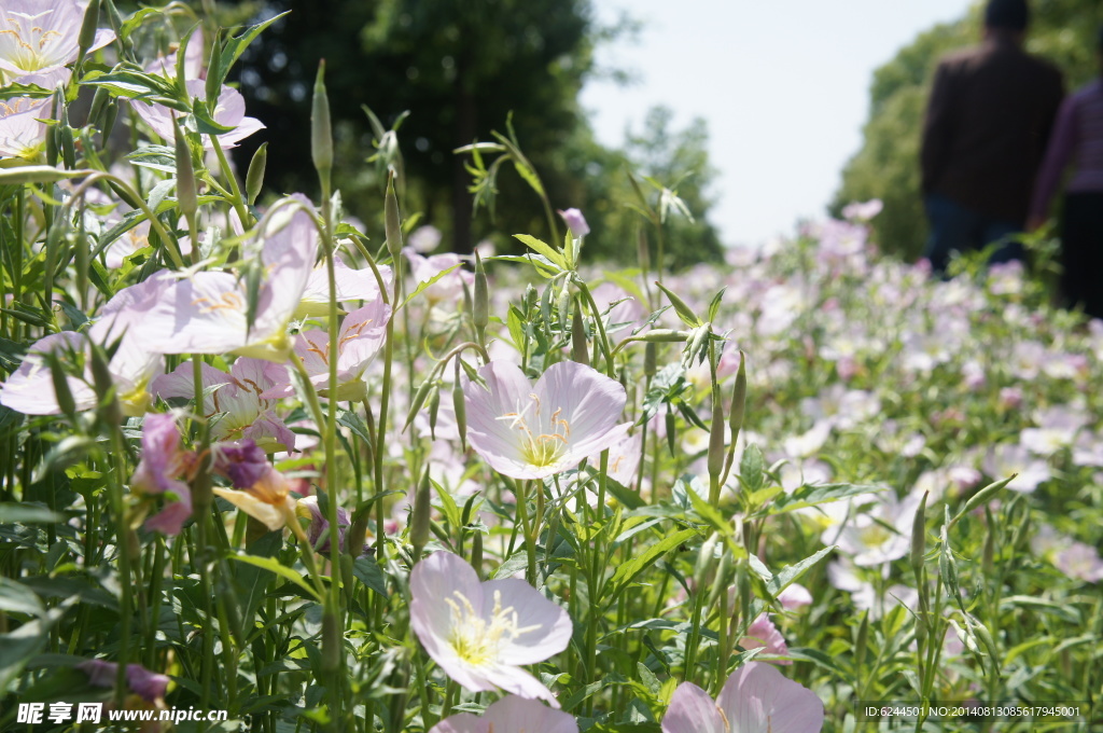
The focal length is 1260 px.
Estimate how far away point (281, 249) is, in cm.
129.0
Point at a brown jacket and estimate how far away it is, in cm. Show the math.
Location: (990, 127)
Edges: (974, 209), (1005, 39)
Span in pixels = √((1005 - 974)² + (209 - 39)²) = 173 px
Actual span ≈ 59.4 cm
Distance = focal length × actual span / span in pixels = 1260 × 59.4 / 173 = 432.6 cm
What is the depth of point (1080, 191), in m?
4.030
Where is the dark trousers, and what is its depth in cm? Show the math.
Location: (966, 233)
Edges: (931, 224), (1022, 247)
Span in pixels = √((1022 - 931)² + (247 - 224)²) = 94 px
Actual span ≈ 32.6 cm
Distance = focal length × actual span / span in pixels = 1260 × 32.6 / 94 = 437.0 cm
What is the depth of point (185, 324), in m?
1.271
